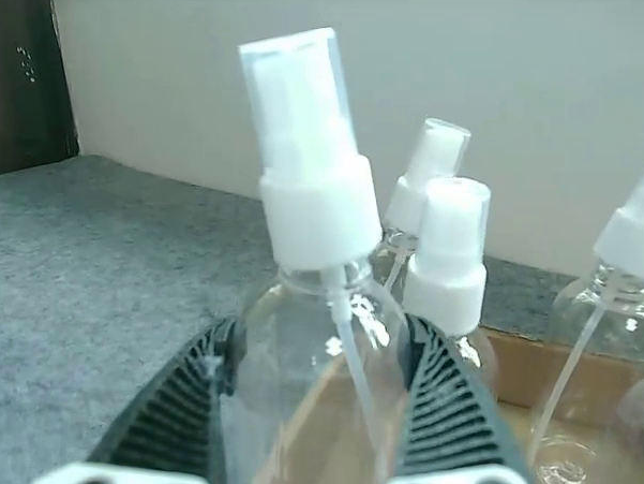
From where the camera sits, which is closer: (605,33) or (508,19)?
(605,33)

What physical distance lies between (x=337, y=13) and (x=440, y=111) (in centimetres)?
12.2

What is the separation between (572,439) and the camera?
0.224 m

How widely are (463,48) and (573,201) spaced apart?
0.142 meters

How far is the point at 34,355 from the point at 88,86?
434 mm

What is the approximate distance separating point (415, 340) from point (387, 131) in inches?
13.11

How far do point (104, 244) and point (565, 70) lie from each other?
0.387m

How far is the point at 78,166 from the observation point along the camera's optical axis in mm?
619

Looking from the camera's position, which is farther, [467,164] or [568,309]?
[467,164]

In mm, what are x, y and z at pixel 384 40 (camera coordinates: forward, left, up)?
(394, -51, 165)

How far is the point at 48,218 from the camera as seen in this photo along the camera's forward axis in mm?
470

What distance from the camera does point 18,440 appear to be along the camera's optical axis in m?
0.229

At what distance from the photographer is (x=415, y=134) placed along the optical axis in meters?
0.408

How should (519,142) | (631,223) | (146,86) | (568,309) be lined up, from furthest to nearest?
(146,86) → (519,142) → (568,309) → (631,223)

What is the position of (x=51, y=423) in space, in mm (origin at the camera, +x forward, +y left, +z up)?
(238, 130, -87)

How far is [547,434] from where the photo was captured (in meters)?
0.227

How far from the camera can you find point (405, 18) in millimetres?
380

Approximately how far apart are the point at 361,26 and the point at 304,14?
57 millimetres

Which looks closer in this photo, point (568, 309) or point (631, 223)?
point (631, 223)

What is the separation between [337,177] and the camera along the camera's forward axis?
92 mm

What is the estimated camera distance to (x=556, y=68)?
33.6cm

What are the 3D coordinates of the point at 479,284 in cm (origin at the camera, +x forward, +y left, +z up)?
(13.7, -4.5, -1.2)

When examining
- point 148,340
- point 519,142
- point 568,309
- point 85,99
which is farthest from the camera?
point 85,99
